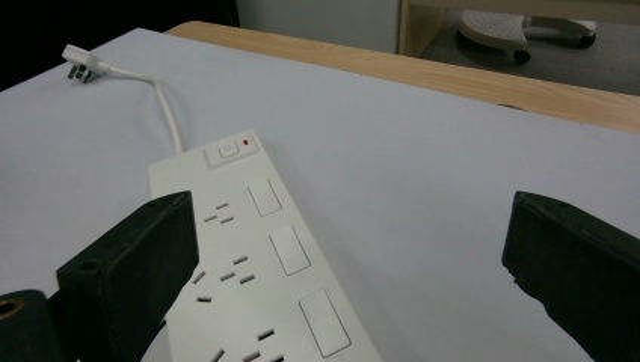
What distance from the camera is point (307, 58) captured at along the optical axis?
43.4 cm

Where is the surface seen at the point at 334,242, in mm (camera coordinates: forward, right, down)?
(209, 9, 39)

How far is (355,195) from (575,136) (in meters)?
0.18

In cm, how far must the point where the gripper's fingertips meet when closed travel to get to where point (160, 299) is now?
6.2

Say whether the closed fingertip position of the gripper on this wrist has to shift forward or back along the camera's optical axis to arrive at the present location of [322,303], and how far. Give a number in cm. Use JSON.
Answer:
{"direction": "forward", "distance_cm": 4.4}

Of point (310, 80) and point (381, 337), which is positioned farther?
point (310, 80)

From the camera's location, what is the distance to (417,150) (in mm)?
261

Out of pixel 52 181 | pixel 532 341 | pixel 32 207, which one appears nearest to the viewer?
pixel 532 341

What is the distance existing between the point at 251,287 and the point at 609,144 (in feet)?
0.91

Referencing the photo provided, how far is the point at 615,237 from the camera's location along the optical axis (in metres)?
0.07

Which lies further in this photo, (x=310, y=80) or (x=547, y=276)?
(x=310, y=80)

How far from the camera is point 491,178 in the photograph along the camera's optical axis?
232 mm

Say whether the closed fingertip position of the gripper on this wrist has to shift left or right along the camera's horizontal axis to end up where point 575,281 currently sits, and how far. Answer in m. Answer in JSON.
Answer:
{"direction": "right", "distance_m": 0.046}

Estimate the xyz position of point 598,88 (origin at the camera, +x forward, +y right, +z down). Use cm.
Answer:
(128.2, 109.9, -36.5)

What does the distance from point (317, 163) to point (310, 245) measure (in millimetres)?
95

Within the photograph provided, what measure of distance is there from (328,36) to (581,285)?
5.230 ft

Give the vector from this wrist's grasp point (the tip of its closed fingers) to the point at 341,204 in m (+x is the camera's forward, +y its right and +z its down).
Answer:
(0.118, 0.007, 0.010)

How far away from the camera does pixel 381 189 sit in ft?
0.78

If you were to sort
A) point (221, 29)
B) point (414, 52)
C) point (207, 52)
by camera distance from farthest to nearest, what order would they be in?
point (414, 52) > point (221, 29) > point (207, 52)

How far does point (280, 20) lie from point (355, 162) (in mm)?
1519

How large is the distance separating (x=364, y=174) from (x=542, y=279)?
0.570 feet

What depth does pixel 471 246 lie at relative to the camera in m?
0.20

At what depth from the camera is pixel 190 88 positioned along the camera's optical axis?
1.216ft

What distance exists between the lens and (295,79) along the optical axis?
1.183ft

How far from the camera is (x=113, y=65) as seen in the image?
439mm

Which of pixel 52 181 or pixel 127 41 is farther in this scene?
pixel 127 41

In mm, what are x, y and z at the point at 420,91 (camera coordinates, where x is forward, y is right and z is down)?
(319, 98, -87)
